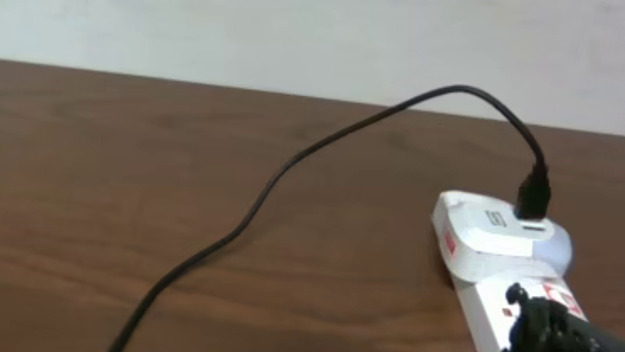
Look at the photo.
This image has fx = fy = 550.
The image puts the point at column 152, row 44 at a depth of 59.0 centimetres.
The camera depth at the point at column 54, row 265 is 33.2 centimetres.
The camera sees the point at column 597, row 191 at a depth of 52.1 centimetres.
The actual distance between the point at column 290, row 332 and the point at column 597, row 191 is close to 33.6 centimetres.
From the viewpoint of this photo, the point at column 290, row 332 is 32.0 centimetres away.
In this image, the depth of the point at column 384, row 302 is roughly 35.6 centimetres.
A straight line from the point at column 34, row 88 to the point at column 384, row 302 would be 41.9 centimetres long.
